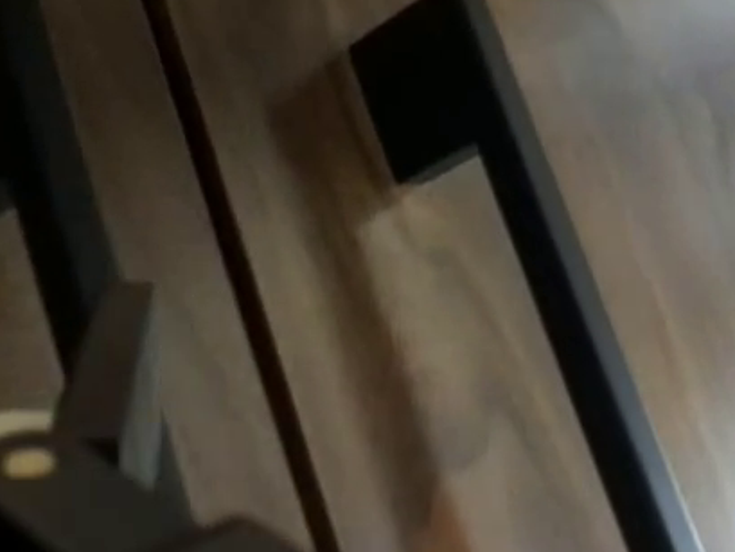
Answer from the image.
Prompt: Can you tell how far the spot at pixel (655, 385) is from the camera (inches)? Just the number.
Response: 12.4

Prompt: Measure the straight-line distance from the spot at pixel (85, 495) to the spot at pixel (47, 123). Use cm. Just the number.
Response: 9.0

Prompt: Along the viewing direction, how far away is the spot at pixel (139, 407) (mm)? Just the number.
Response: 138

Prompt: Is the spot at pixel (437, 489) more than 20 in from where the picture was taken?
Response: No.

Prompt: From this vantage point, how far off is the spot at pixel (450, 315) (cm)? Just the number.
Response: 27.8

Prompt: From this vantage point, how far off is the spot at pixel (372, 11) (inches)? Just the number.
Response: 11.6

